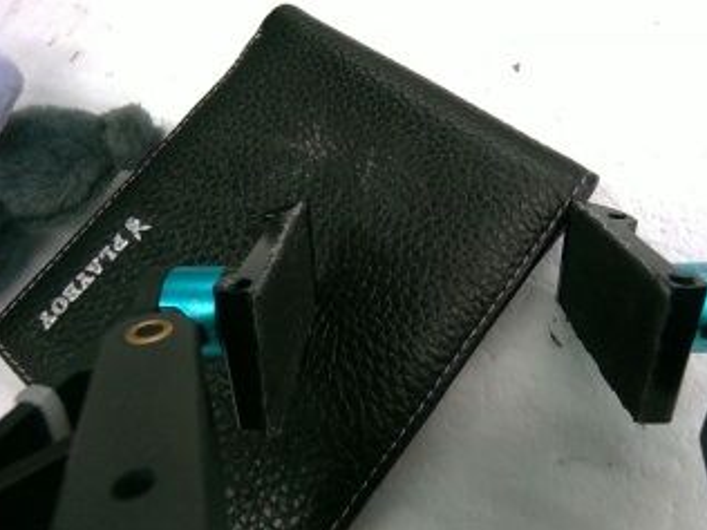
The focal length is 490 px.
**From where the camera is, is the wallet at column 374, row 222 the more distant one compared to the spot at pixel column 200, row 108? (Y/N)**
N

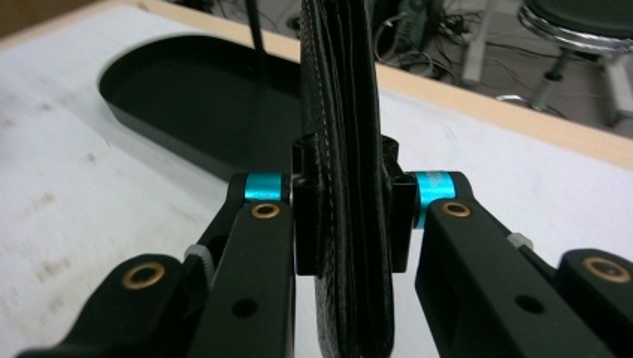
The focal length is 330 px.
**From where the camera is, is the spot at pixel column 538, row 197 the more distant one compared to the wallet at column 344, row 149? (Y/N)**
Y

